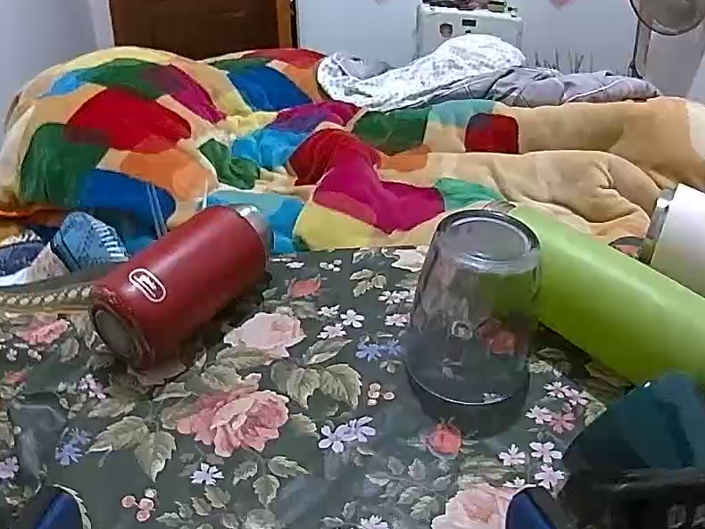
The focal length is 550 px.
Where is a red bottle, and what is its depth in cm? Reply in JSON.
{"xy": [186, 285], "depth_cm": 30.7}
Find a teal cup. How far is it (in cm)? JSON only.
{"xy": [664, 424], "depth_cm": 17.7}
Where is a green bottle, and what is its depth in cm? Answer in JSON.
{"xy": [624, 303], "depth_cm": 25.6}
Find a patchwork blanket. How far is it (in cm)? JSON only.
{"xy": [294, 143], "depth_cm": 78.6}
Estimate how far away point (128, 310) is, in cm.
28.4
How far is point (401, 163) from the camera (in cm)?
70.8
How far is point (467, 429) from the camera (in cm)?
26.8
